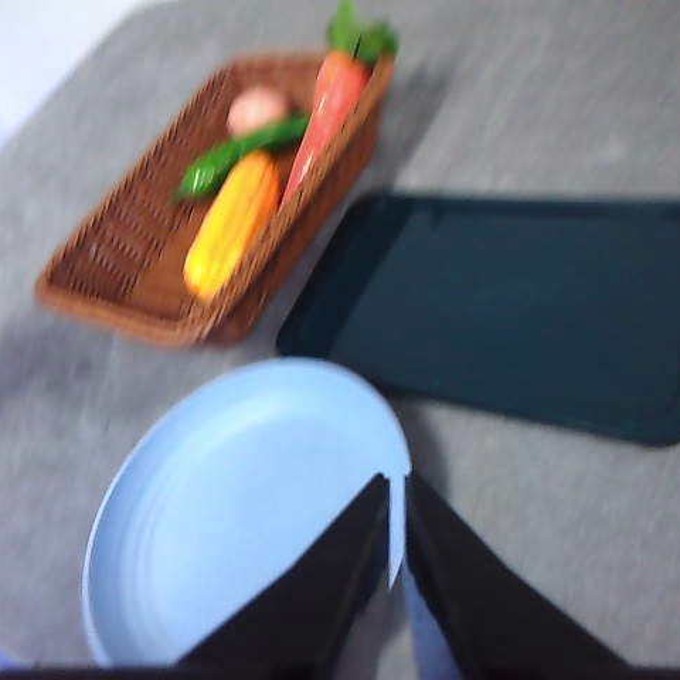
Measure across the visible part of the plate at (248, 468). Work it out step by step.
Physical size ≈ 19.3 cm
Edges: (86, 559), (405, 443)
Apparent size = √((405 − 86)² + (559 − 443)²) = 339 px
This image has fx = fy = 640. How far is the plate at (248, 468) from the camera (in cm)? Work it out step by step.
Depth = focal length × physical size / apparent size = 640 × 19.3 / 339 = 36.4 cm
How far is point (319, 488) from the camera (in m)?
0.368
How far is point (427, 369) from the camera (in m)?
0.382
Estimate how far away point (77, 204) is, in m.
0.658
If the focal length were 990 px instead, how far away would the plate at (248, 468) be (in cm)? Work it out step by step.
Depth = focal length × physical size / apparent size = 990 × 19.3 / 339 = 56.4 cm
